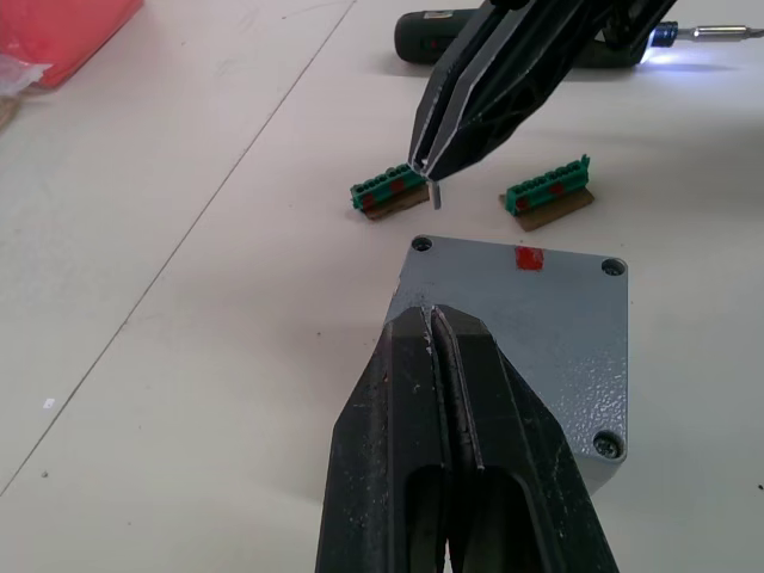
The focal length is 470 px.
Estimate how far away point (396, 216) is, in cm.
27.0
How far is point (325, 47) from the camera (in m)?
0.396
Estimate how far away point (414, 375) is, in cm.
6.9
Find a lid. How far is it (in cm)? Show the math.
Location: (513, 322)
Edge pixels: (436, 235), (627, 392)
Span in pixels = √((627 − 436)² + (392 − 235)²) = 247 px
Real span ≈ 8.3 cm
Distance from the camera = focal length × real span / span in pixels = 470 × 8.3 / 247 = 15.8 cm
